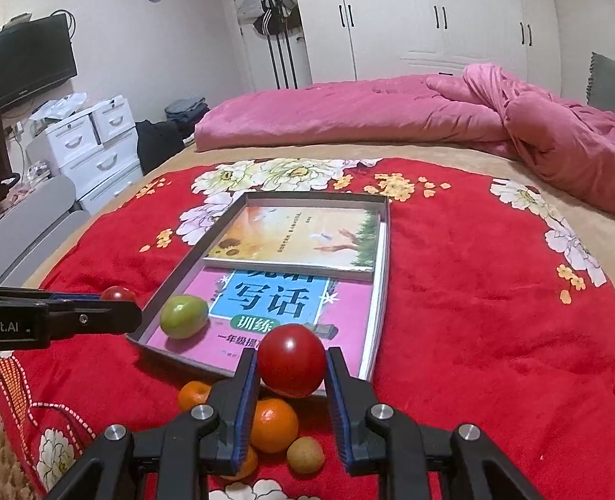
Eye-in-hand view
Prompt: The spot at [202, 230]: less than 8 inches from camera? Answer yes or no.
Response: no

Prompt: With the spot at [139, 480] as zero, what's the depth of the spot at [314, 235]? Tell me briefly.
Response: Close to 12.7 inches.

Prompt: How far into the scene is the spot at [94, 346], counting from the camera? Tell me briefly.
Response: Roughly 10.2 inches from the viewpoint.

Prompt: Camera-wise, the spot at [400, 284] or the spot at [238, 51], which is closer? Answer in a sentence.
Response: The spot at [400, 284] is in front.

Prompt: How far does the camera sit from the spot at [540, 226]? Tell me briefly.
Response: Depth: 12.8 inches.

Prompt: How far from the spot at [540, 226] is the spot at [400, 284]? Tell me briefly.
Response: Estimated: 10.1 inches.

